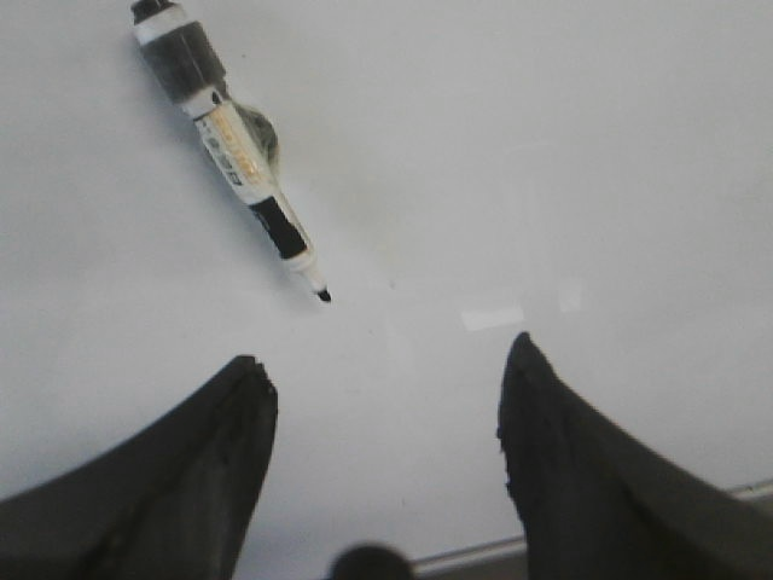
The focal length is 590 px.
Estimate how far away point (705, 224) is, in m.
0.313
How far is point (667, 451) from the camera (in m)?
0.395
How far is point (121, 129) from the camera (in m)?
0.244
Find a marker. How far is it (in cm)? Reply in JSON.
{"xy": [237, 135], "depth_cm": 22.9}
